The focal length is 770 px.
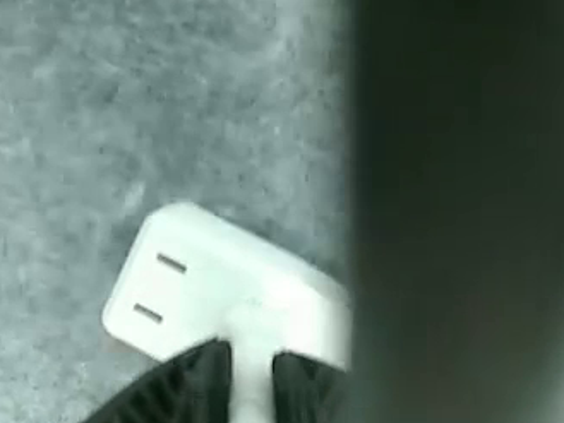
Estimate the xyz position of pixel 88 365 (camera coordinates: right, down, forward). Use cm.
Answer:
(-3.7, 3.0, 15.1)

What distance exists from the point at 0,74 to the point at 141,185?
0.031 metres

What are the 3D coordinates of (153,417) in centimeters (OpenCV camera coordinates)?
(-1.7, 2.8, 10.6)

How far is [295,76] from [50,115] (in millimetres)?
45

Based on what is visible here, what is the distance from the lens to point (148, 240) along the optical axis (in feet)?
0.468

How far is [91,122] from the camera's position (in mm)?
140

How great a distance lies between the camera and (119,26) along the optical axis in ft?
0.444

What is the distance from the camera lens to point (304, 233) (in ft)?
0.456

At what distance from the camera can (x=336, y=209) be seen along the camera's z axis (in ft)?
0.468

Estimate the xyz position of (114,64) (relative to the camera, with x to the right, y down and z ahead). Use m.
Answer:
(-0.029, -0.026, 0.137)

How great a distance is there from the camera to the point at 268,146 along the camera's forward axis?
13.7 cm

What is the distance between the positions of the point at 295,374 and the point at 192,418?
0.057ft

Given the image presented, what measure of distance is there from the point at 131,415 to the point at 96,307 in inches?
1.86

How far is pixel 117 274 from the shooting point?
0.146 metres

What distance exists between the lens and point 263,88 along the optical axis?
0.441 feet

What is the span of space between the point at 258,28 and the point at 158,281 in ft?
0.161

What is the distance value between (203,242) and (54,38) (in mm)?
44

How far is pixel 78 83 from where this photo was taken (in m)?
0.138
